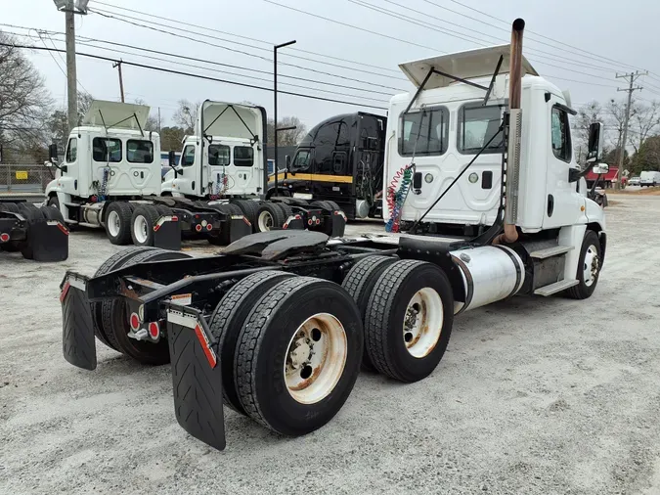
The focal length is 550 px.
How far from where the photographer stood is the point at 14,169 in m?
33.3

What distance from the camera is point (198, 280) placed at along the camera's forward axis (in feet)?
11.4

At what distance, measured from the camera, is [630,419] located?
3.58 meters

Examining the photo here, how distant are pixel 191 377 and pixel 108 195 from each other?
11.6 m

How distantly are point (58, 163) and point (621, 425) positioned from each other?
43.9ft

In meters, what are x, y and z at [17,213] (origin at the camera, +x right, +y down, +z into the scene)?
(-5.36, -0.58, 9.37)

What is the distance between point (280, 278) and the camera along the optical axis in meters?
3.42

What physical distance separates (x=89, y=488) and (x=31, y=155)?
43.0m

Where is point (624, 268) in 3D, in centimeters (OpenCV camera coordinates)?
(530, 38, 984)

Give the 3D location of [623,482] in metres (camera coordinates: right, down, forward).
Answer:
(1.52, 1.22, 2.83)

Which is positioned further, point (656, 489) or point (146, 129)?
point (146, 129)

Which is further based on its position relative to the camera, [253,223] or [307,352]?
[253,223]

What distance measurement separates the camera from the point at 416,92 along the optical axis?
20.8 ft

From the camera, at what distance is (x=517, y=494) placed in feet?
8.86

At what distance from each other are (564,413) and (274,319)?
211cm

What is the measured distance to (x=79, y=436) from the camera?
3219 mm

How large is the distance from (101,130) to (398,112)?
9.14 meters

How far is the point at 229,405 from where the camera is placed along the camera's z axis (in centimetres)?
311

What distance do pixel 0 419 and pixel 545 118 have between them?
214 inches

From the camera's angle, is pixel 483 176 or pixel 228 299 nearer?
pixel 228 299

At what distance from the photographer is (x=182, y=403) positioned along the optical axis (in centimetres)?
289

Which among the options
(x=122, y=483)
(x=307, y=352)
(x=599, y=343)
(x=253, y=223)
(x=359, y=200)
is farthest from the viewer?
(x=359, y=200)

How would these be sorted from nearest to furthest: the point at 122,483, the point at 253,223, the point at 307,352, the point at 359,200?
the point at 122,483 < the point at 307,352 < the point at 253,223 < the point at 359,200
